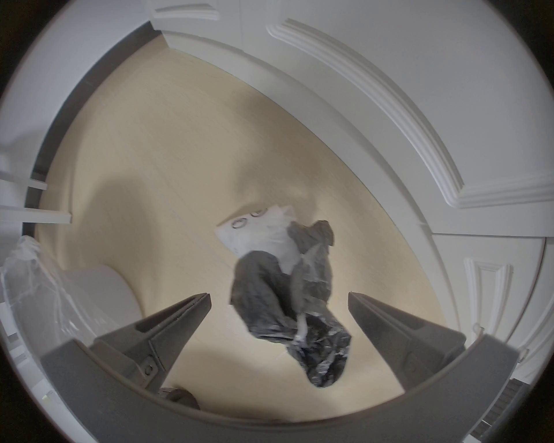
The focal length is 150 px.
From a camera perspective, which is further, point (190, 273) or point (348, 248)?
point (348, 248)

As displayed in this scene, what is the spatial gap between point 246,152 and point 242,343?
1.100 feet

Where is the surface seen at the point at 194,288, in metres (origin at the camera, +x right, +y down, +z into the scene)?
(-0.137, 0.111, 0.219)

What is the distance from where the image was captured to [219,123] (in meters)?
0.23

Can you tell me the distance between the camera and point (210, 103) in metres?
0.23

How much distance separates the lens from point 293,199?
0.779 feet

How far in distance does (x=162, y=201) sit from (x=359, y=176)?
346 millimetres

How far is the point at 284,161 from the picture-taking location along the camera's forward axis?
0.24 meters

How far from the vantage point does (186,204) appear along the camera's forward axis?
8.68 inches

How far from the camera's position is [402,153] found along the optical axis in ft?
0.42

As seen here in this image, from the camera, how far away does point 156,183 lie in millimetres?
215

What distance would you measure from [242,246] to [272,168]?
0.14m

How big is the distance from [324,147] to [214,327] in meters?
0.38

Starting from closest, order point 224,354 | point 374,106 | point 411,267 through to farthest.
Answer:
point 374,106, point 224,354, point 411,267

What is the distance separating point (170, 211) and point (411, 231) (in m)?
0.43

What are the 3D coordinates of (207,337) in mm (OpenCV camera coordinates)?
(-126, 209, 216)

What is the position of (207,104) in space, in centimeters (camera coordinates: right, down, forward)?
(-13.4, -22.7, 22.6)

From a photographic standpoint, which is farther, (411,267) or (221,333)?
(411,267)

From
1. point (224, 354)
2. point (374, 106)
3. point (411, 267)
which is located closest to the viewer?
point (374, 106)

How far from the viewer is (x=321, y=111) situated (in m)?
0.18

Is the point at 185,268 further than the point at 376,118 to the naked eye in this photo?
Yes

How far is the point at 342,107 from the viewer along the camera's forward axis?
0.473ft

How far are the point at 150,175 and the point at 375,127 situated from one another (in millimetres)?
351
